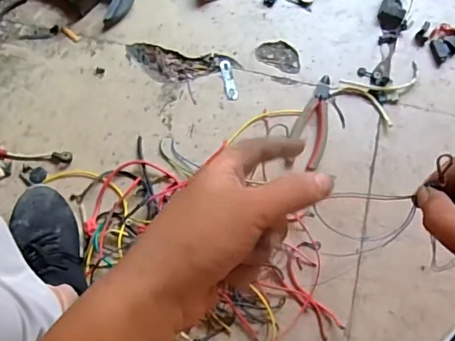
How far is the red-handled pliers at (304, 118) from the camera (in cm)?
74.2
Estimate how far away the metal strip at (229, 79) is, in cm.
75.9
